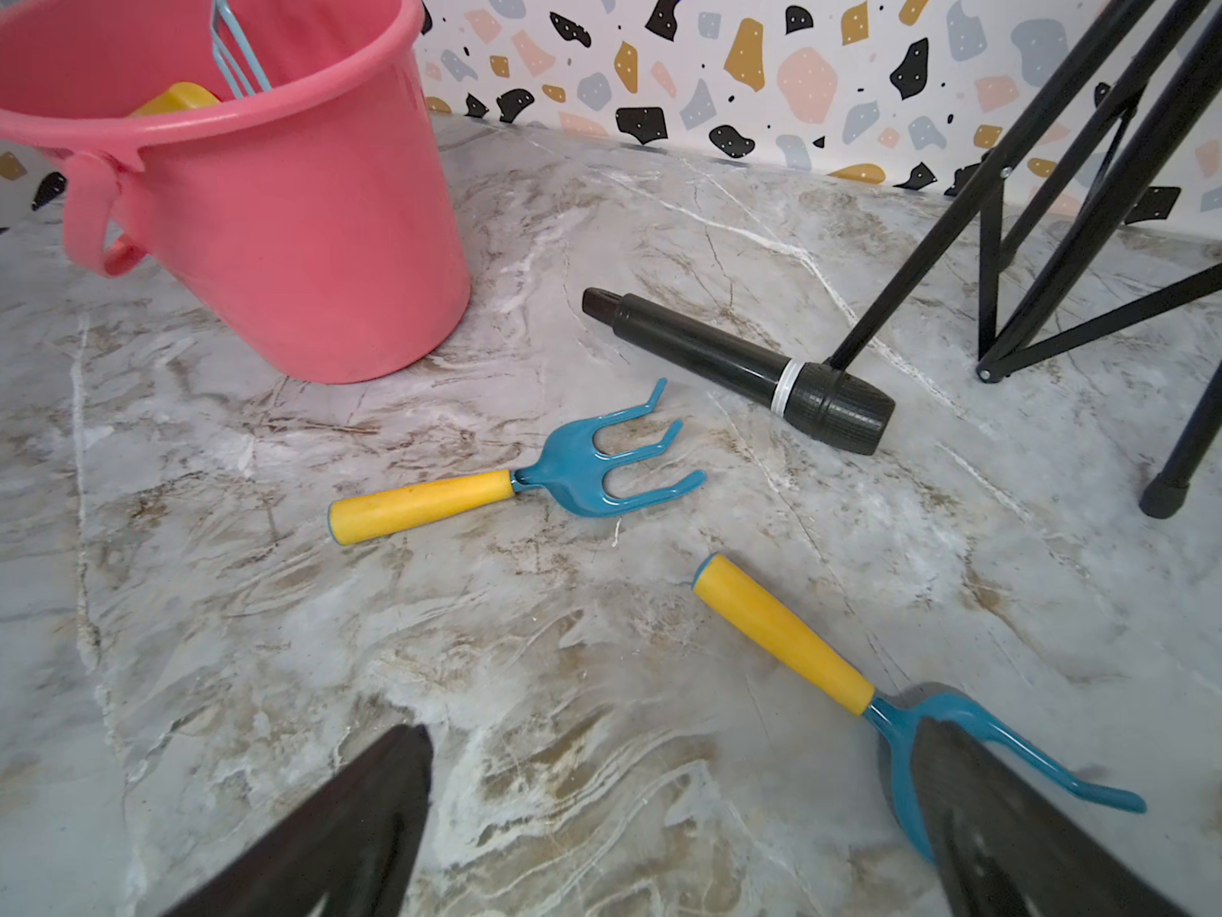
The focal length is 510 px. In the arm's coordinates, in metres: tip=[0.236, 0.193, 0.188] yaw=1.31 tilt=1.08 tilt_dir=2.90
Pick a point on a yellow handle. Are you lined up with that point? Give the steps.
Yellow handle: at (725, 587)
Spot straight below the gripper: (689, 807)
Offset right in the image ≈ 0.020 m
Offset up in the image ≈ 0.091 m
Image right, in the arm's axes = (cos(yaw), sin(yaw)) = (cos(1.31), sin(1.31)) = (0.258, 0.966)
Image up, in the arm's axes = (-sin(yaw), cos(yaw)) = (-0.966, 0.258)
Move = offset right · image right + offset up · image up = 0.020 · (0.258, 0.966) + 0.091 · (-0.966, 0.258) = (-0.083, 0.043) m
Goal = tip + move = (0.236, 0.193) + (-0.083, 0.043) = (0.153, 0.236) m
Distance to move = √((-0.083)² + 0.043²) = 0.093 m
Lined up (within 0.02 m)? 0.093 ≥ 0.02, so no
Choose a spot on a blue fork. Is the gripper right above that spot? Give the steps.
Blue fork: at (573, 466)
Spot straight below the gripper: (689, 807)
Offset right in the image ≈ -0.072 m
Offset up in the image ≈ 0.169 m
Image right, in the arm's axes = (cos(yaw), sin(yaw)) = (cos(1.31), sin(1.31)) = (0.258, 0.966)
Image up, in the arm's axes = (-sin(yaw), cos(yaw)) = (-0.966, 0.258)
Move = offset right · image right + offset up · image up = -0.072 · (0.258, 0.966) + 0.169 · (-0.966, 0.258) = (-0.182, -0.026) m
Goal = tip + move = (0.236, 0.193) + (-0.182, -0.026) = (0.054, 0.167) m
Distance to move = √((-0.182)² + (-0.026)²) = 0.184 m
Lined up (within 0.02 m)? 0.184 ≥ 0.02, so no
